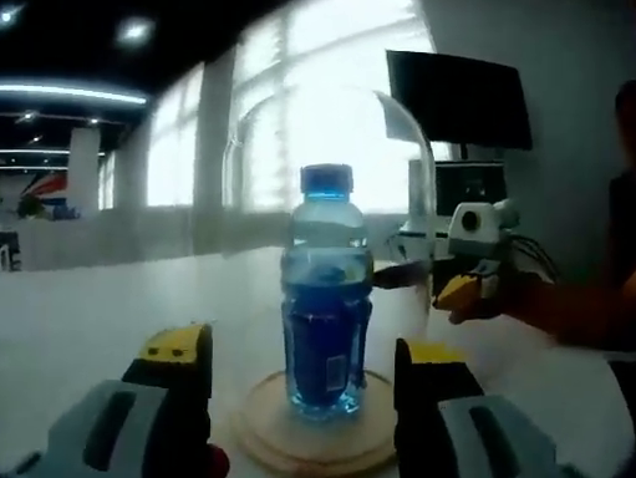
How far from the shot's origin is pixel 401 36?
48.37 inches

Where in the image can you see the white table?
[66, 316]

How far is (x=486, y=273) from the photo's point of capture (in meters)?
0.218

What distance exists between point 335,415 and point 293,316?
0.101 meters

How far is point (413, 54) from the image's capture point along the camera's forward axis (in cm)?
81.1

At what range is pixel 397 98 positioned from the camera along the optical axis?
84.8cm

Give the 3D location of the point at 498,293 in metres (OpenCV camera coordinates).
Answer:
(0.186, 0.059, 0.222)

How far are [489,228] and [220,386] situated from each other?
367mm

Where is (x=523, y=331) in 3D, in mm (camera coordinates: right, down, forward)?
(338, 159, 317)

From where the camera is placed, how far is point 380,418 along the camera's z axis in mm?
189

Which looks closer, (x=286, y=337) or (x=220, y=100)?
(x=286, y=337)

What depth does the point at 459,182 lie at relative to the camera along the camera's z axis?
935 mm

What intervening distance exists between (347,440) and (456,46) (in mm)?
1683

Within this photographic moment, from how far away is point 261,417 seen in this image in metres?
0.189

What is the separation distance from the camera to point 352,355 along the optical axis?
0.181 m

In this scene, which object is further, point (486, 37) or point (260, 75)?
point (260, 75)

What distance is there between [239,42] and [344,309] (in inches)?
118.18
